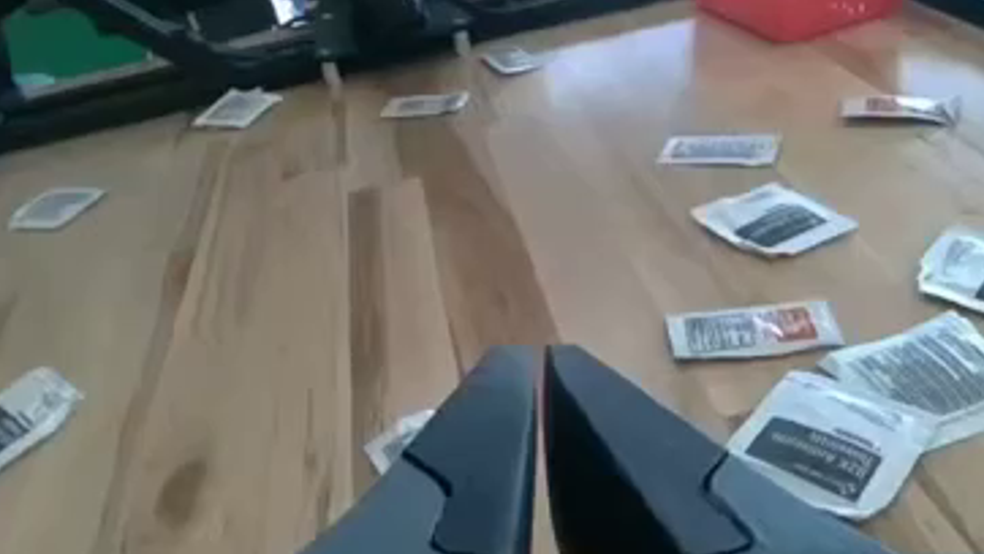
Operator: To aim at the dark label at (830, 460), where should the TCP go, across and up or down? Use meters.
Robot: right 0.10, down 0.11
Operator: Depth of the dark label at (830, 460) from the viewer? Use meters. Digits only.
Robot: 0.28
